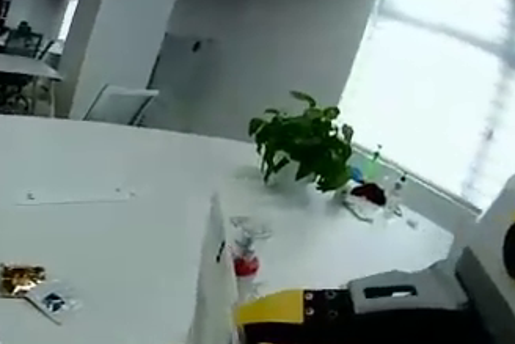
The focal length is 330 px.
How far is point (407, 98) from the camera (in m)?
2.179
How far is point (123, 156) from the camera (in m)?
0.913
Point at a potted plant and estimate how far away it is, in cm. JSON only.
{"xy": [306, 140], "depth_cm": 100.5}
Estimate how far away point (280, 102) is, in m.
2.854
